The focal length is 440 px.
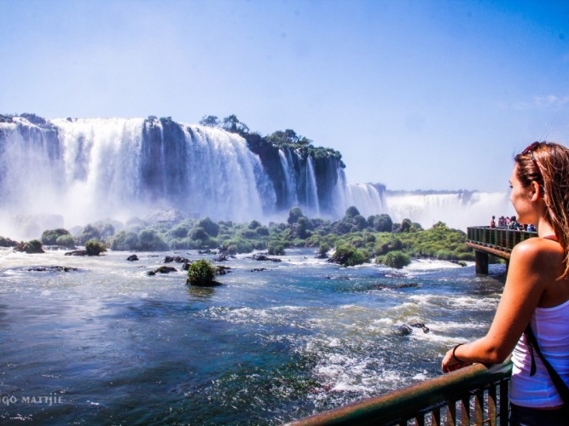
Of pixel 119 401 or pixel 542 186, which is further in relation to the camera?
pixel 119 401

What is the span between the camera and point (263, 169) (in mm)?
67075

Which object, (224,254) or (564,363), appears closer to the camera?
(564,363)

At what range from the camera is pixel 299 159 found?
72.7 metres

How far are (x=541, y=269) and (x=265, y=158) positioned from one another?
228 feet

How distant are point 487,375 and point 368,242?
34.7 meters

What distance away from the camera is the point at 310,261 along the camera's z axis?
99.3ft

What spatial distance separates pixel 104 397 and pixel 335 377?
4020 millimetres

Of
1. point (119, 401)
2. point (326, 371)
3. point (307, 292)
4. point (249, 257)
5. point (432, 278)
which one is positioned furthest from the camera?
point (249, 257)

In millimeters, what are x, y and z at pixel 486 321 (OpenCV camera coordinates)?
(5773, 3109, 12642)

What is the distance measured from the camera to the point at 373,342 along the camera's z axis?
10.4 metres

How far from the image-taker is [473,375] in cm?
213

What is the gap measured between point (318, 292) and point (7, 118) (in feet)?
171

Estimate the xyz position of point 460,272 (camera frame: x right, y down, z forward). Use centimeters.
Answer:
(1000, 338, 2516)

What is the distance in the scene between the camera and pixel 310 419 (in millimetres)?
1663

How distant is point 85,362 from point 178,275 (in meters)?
12.7

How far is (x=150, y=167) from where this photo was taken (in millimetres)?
55782

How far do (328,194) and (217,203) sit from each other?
977 inches

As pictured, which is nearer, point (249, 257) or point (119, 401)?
point (119, 401)

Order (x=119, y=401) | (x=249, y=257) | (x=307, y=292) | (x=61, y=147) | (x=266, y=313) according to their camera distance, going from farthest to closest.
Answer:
(x=61, y=147), (x=249, y=257), (x=307, y=292), (x=266, y=313), (x=119, y=401)

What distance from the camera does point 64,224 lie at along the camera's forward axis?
157 ft

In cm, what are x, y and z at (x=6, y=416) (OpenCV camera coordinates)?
(-404, 295, 629)

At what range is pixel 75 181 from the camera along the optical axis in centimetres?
5083
